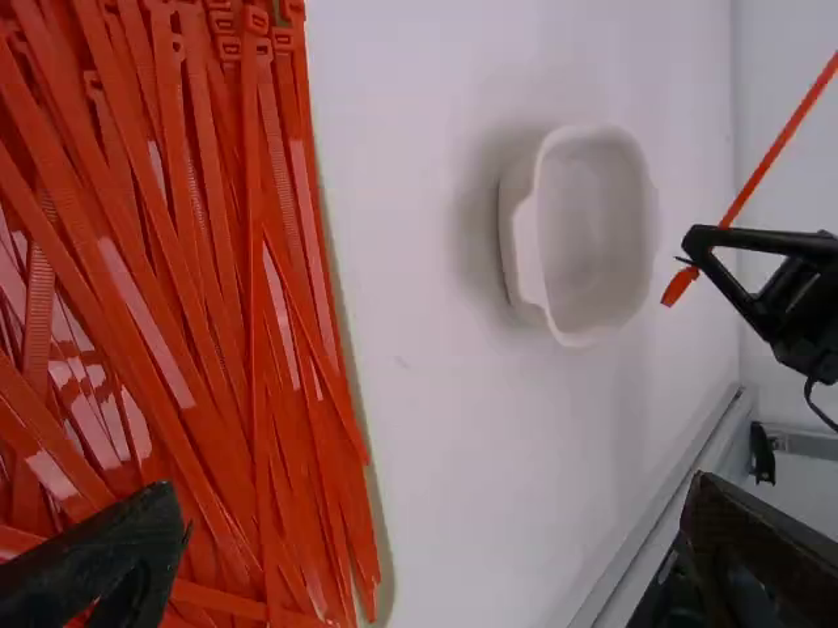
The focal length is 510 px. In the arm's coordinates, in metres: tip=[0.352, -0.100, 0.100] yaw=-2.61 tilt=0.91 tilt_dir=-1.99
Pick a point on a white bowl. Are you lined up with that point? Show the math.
White bowl: pixel (580, 196)
Where the gripper would land if lowered vertically: (182, 424)
Error right in the image: about 0.318 m
Error up in the image: about 0.142 m
Image right, in the arm's axes = (cos(yaw), sin(yaw)) = (cos(-2.61), sin(-2.61)) = (-0.862, -0.507)
Image up, in the arm's axes = (-sin(yaw), cos(yaw)) = (0.507, -0.862)
Move = error right * image right + error up * image up = 0.318 * (-0.862, -0.507) + 0.142 * (0.507, -0.862) = (-0.202, -0.284) m
Goal = tip + move = (0.352, -0.100) + (-0.202, -0.284) = (0.150, -0.384) m
Length of the move = sqrt((-0.202)^2 + (-0.284)^2) = 0.349 m
Lined up (within 0.02 m)? 0.349 >= 0.02, so no
